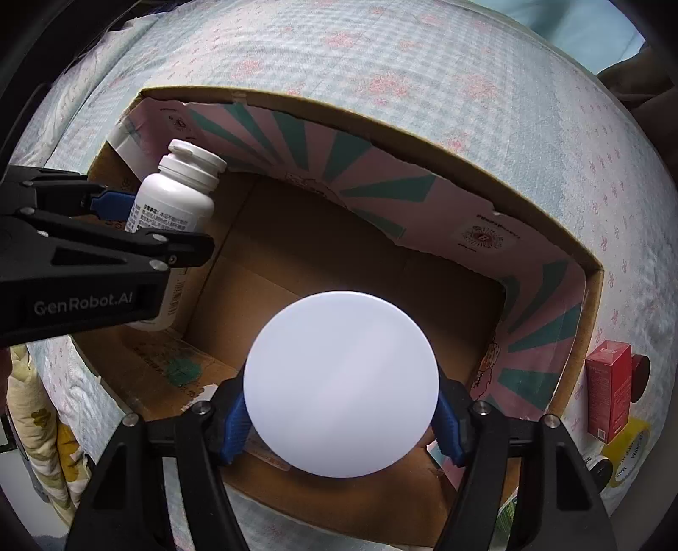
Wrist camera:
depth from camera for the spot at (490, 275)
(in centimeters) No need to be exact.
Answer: 15 centimeters
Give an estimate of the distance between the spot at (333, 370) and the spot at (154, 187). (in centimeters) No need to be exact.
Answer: 12 centimeters
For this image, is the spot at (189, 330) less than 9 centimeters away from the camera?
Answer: Nope
